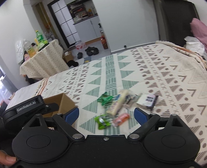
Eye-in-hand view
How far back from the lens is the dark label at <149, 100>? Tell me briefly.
Maybe 289 millimeters.
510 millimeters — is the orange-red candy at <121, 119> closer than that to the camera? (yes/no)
Yes
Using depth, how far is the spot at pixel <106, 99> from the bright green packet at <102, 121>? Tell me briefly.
Looks like 92 millimeters.
